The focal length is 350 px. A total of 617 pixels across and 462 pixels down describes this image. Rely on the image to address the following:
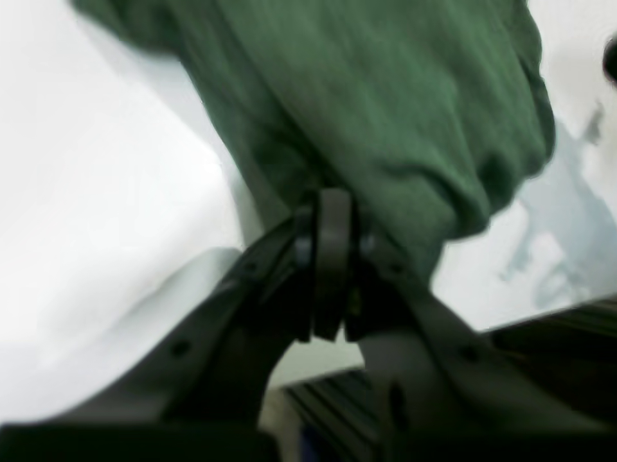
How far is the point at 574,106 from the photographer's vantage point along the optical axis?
10.12 inches

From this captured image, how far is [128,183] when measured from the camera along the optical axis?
0.500 ft

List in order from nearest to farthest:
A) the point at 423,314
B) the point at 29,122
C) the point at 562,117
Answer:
the point at 423,314 < the point at 29,122 < the point at 562,117

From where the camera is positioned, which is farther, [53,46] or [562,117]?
[562,117]

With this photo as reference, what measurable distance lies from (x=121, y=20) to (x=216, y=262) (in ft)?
0.347

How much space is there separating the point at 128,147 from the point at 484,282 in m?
0.220

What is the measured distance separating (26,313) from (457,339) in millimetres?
157

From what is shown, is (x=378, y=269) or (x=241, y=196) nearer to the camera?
(x=378, y=269)

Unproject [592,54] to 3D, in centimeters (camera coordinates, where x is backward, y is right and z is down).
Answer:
(-26.5, 22.9, -14.3)

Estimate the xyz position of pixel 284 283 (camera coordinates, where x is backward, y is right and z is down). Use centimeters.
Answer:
(-8.8, -0.6, 1.3)

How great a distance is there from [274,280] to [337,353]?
11.5cm

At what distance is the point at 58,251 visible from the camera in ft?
0.473

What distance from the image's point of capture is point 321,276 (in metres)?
0.094

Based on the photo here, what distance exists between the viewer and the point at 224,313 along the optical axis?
74 millimetres

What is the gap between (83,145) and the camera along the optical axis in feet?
0.481

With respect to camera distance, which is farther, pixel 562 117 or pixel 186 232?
pixel 562 117

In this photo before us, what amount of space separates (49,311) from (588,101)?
1.224 ft

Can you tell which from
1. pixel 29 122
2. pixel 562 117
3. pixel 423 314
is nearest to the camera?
pixel 423 314

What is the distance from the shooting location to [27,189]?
0.140 metres

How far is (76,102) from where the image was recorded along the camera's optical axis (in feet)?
0.478

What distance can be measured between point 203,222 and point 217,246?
13mm

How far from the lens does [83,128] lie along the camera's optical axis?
0.481 ft

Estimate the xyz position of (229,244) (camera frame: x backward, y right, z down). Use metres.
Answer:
(-0.168, -0.037, 0.007)
